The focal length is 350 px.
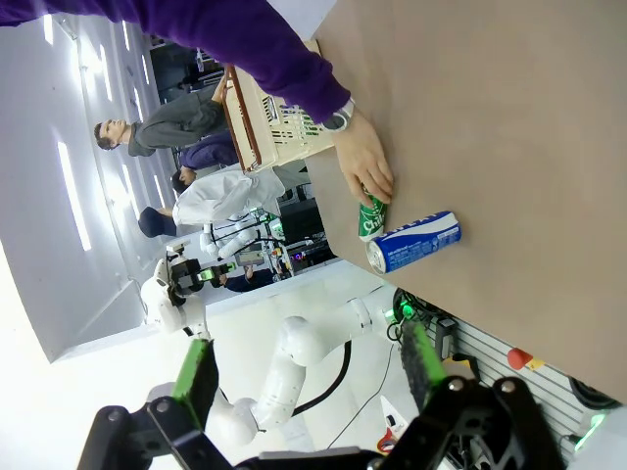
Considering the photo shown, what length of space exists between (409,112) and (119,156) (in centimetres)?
488.4

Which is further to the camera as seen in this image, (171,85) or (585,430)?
(171,85)

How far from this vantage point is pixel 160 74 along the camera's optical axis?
595.3cm

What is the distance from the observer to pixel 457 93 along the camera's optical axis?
0.39 meters

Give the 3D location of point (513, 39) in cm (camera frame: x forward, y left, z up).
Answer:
(26.9, -19.9, 20.2)

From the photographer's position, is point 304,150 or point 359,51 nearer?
point 359,51

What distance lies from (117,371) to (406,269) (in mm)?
1328

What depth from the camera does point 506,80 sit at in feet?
0.99

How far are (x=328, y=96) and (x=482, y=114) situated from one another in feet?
0.82

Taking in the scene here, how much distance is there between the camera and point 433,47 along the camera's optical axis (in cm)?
38.9

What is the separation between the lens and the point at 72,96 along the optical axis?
3.10m

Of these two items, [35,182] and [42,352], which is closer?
[42,352]

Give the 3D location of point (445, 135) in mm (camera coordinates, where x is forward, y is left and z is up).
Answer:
(440, -178, 145)

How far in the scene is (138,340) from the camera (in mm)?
1336

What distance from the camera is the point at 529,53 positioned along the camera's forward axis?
260mm

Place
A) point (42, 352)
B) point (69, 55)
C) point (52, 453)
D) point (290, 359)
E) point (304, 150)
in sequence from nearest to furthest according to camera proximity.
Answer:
point (304, 150) → point (290, 359) → point (52, 453) → point (42, 352) → point (69, 55)

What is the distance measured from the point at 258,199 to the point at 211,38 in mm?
1673

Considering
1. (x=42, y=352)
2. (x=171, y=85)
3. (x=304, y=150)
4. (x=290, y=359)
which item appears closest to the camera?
(x=304, y=150)

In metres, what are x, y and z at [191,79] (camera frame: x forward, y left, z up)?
(5.897, 2.318, 3.076)

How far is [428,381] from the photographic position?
10.4 centimetres

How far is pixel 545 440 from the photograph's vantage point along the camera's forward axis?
66mm

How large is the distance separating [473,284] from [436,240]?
0.10 meters

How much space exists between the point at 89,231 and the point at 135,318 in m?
1.12
